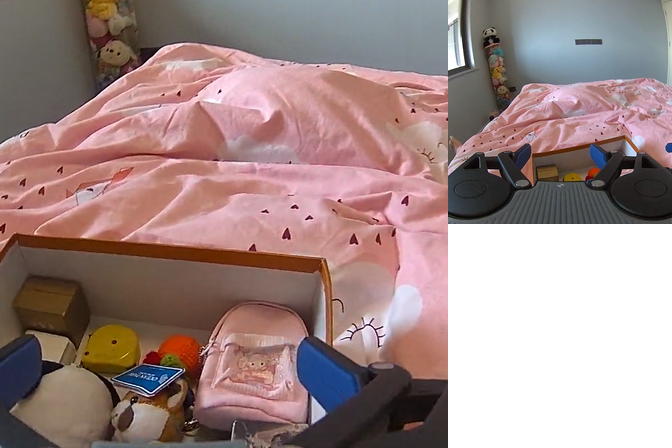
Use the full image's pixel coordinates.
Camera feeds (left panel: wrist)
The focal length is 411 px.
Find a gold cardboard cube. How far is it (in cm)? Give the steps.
Position in the image: (52, 306)
Edges: (43, 333), (63, 280)
Size in the image = sqrt((63 - 43)^2 + (333 - 280)^2) = 57 px
True size: about 5.7 cm
Depth = focal length * true size / size in the image = 411 * 5.7 / 57 = 41.1 cm
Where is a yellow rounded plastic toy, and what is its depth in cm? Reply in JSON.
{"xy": [112, 350], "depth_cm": 38.3}
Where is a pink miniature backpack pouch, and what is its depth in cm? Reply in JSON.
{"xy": [252, 366], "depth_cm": 31.0}
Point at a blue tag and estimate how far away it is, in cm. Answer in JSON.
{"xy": [148, 379], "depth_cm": 31.0}
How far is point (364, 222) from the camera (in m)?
0.452
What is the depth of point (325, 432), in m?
0.063
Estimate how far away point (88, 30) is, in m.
1.940
